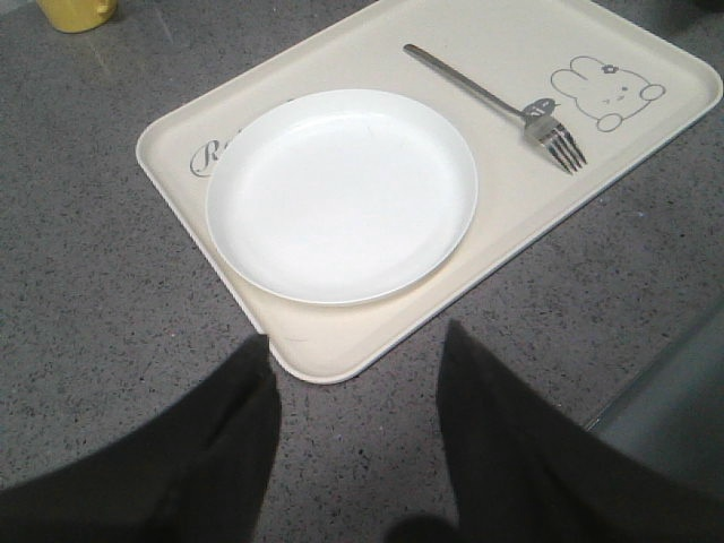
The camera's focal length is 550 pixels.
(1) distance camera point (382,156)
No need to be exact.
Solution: Depth: 40 cm.
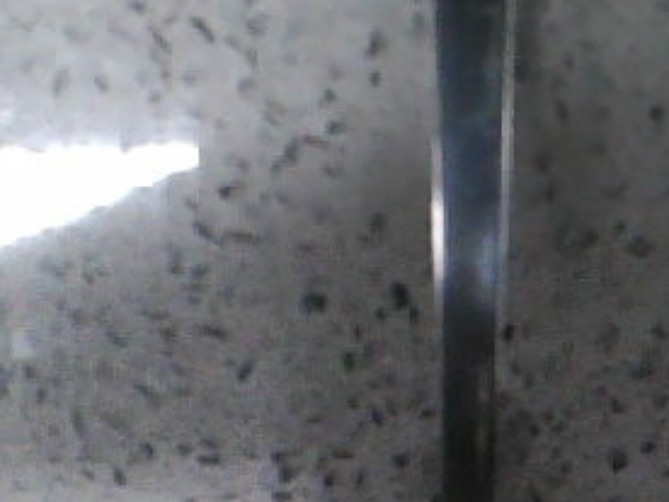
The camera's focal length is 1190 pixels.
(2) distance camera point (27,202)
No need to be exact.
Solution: Depth: 12 cm.
